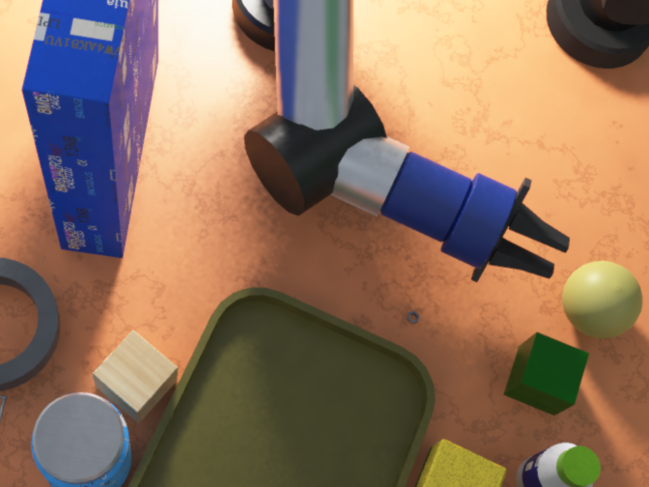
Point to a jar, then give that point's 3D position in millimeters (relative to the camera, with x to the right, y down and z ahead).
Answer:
[81, 443], at (-170, 140, 731)

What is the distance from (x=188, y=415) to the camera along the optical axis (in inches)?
33.70

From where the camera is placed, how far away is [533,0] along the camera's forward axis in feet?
3.454

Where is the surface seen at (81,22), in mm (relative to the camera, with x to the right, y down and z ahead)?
(-151, -137, 648)

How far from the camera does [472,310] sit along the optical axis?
3.046ft

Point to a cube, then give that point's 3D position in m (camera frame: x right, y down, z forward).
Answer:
[135, 376], at (-0.148, 0.104, 0.816)

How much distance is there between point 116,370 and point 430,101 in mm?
394

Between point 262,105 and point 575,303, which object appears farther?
point 262,105

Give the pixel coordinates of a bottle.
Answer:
[560, 468]

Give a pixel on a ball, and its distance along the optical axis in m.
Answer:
(602, 300), 0.881 m

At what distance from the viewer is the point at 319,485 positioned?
852 millimetres

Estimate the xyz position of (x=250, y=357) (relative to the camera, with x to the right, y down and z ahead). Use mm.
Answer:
(-62, 95, 881)

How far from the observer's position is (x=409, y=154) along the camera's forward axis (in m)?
0.850

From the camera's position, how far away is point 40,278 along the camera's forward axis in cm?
85.5

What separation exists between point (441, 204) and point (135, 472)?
1.048 feet

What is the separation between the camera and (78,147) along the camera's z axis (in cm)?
69.6

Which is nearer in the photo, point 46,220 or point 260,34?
point 46,220

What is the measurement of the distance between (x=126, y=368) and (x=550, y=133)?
46.0 centimetres

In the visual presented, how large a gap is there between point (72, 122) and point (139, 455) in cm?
30.7

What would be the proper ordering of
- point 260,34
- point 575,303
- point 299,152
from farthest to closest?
point 260,34 > point 575,303 > point 299,152

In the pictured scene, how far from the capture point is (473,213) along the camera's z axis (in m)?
0.826
